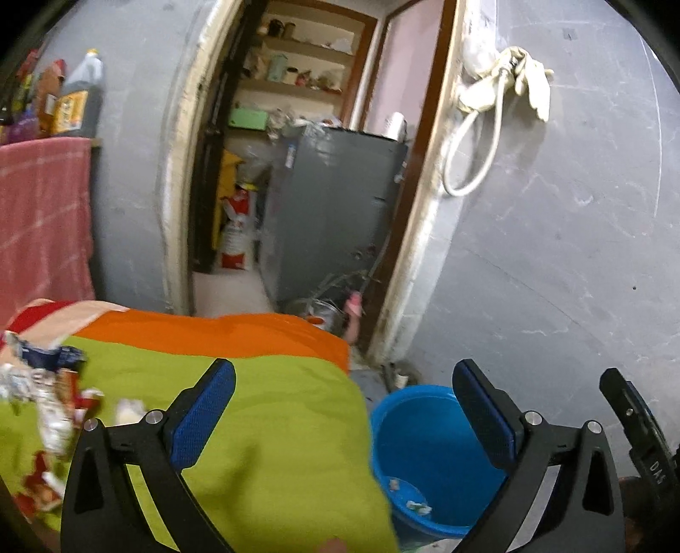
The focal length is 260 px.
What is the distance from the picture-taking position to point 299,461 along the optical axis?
154mm

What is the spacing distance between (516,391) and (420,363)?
1.420ft

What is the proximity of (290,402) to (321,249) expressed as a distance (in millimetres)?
943

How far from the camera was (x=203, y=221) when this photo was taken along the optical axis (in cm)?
126.9

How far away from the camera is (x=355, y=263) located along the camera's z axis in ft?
3.875

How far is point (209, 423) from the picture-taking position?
0.260 feet

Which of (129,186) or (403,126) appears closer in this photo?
(129,186)

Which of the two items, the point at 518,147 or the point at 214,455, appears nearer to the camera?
the point at 214,455

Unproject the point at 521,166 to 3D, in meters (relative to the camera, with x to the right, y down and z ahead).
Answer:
(0.500, -0.333, 0.540)

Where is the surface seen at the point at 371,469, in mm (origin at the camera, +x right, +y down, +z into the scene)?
(23, 141, 165)

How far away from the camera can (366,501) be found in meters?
0.135

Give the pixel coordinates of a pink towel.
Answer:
(43,220)

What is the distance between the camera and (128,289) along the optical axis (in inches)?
21.32

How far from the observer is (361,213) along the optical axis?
110.5 cm

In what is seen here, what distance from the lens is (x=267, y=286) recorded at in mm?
1297

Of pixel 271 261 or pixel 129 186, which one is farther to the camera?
pixel 271 261

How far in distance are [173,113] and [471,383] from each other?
69.6cm

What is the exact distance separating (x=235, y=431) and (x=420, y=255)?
775 mm
